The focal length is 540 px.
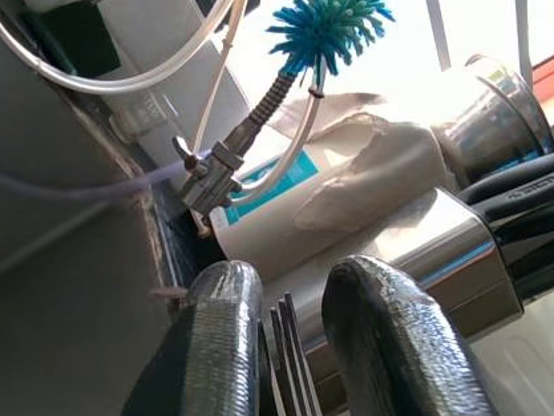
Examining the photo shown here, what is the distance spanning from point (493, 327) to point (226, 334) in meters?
0.435

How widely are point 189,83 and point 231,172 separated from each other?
0.182 metres

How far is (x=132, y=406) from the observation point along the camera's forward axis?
6.1 centimetres

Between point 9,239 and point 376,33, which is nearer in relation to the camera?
point 376,33

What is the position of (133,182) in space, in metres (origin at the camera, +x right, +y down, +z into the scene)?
(-0.142, -0.024, 0.515)

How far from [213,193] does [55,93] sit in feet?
0.565

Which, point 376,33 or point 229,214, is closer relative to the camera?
point 376,33

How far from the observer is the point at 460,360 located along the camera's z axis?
0.064 metres

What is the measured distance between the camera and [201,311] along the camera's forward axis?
2.86 inches

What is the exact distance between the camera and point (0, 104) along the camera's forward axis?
438 mm

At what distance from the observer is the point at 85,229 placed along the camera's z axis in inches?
19.94

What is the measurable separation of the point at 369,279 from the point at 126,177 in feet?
1.510

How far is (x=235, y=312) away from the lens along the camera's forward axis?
0.240 ft

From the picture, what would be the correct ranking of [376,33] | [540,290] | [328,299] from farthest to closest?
1. [540,290]
2. [376,33]
3. [328,299]

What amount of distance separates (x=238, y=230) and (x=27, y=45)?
0.813ft

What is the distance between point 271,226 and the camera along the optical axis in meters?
0.518

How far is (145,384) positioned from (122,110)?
481 mm

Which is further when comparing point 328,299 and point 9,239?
point 9,239

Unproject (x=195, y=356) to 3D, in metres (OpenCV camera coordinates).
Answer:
(-0.010, 0.019, 0.064)

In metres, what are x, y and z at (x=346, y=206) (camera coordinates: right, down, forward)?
(0.063, 0.000, 0.495)

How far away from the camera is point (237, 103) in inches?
22.13

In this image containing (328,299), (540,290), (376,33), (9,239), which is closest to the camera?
(328,299)

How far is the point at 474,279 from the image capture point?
16.72 inches
